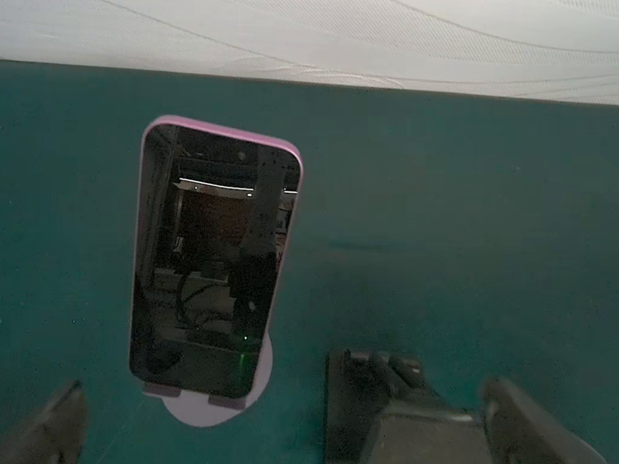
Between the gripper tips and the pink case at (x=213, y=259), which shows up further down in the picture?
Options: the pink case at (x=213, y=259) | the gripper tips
the gripper tips
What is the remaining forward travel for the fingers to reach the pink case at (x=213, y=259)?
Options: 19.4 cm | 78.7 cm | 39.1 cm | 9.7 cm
9.7 cm
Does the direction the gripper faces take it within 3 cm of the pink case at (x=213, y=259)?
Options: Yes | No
No
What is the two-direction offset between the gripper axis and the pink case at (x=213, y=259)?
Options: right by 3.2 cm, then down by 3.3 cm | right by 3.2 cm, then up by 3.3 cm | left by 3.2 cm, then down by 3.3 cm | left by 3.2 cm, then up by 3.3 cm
left by 3.2 cm, then down by 3.3 cm
